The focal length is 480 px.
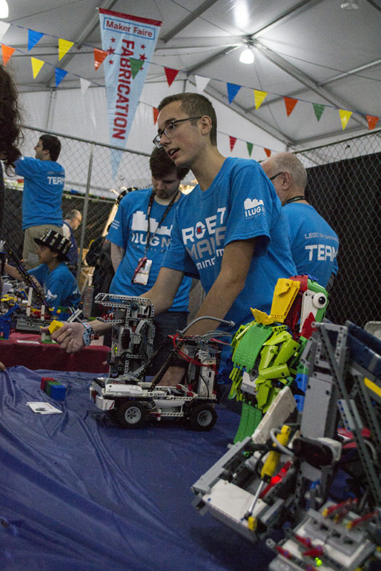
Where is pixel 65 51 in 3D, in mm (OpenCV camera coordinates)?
(-1533, -2870, 5926)

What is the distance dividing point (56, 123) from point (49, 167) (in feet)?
19.6

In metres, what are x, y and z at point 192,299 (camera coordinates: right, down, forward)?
(0.03, 0.15, 5.07)

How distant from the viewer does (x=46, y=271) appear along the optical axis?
450 centimetres

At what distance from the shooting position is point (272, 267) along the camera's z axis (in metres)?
1.93

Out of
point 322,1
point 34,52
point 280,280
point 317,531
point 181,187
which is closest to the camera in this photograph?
point 317,531

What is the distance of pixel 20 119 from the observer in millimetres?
1498

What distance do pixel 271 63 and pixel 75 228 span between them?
5309mm

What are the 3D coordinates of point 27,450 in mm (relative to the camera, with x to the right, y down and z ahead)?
(-456, 462, 1354)

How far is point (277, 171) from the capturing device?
291 centimetres

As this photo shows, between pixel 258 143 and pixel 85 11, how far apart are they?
4994 mm

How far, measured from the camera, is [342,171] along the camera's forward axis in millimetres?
5035

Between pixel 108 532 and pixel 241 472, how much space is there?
302 mm

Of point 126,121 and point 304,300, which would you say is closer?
point 304,300

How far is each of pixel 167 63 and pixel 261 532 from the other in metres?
10.8

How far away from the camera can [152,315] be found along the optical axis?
2.01 metres

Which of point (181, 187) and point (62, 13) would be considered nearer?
point (181, 187)

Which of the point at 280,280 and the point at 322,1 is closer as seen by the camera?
the point at 280,280

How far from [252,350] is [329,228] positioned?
1.77m

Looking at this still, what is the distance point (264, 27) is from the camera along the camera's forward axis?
27.8ft

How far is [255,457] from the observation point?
104cm

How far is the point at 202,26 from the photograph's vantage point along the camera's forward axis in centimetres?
867

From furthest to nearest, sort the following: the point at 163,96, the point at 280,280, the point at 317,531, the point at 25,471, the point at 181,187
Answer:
the point at 163,96 → the point at 181,187 → the point at 280,280 → the point at 25,471 → the point at 317,531
